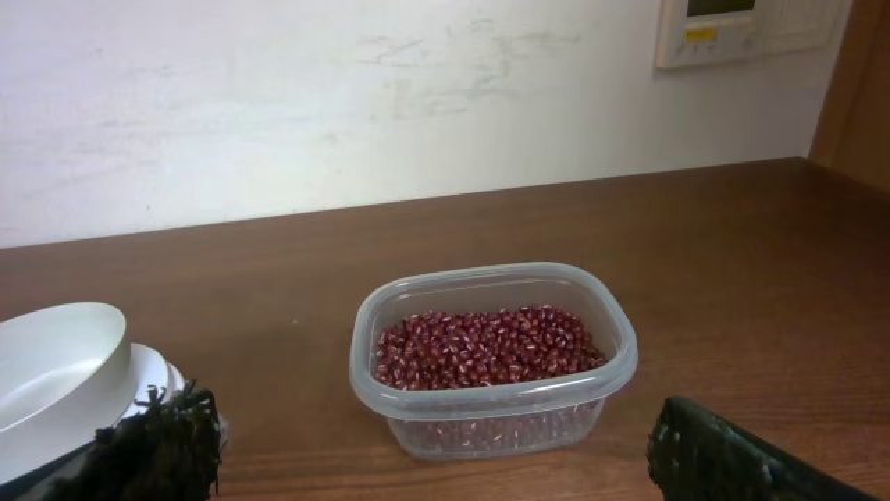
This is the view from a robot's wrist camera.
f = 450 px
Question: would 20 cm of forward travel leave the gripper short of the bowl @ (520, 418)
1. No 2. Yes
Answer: 1. No

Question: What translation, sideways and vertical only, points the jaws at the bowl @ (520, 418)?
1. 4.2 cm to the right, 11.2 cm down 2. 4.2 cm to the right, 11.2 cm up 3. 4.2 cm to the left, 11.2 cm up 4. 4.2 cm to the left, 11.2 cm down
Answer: 1. 4.2 cm to the right, 11.2 cm down

